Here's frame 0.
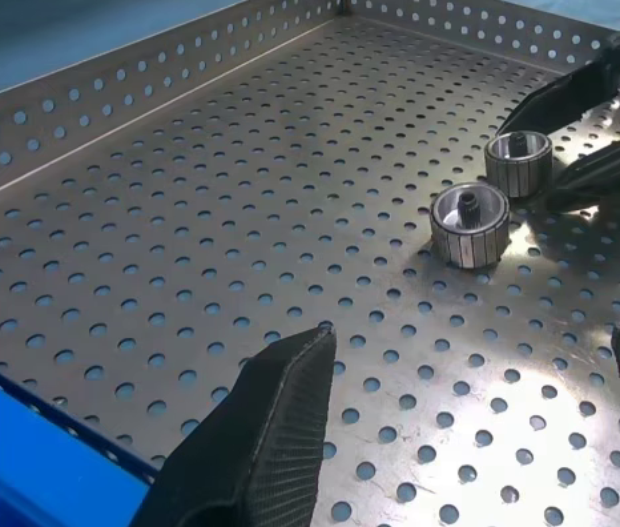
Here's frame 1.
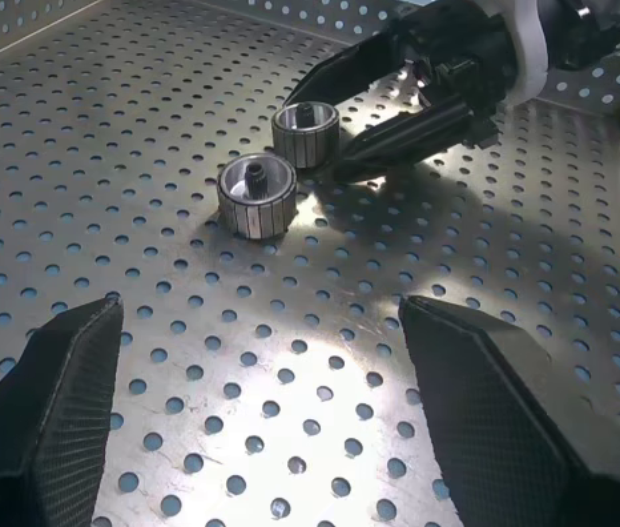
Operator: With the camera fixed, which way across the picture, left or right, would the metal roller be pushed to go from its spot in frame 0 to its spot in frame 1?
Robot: Left
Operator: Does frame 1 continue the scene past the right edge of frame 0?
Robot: Yes
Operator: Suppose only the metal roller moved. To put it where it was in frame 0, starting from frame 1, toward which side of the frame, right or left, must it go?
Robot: Right
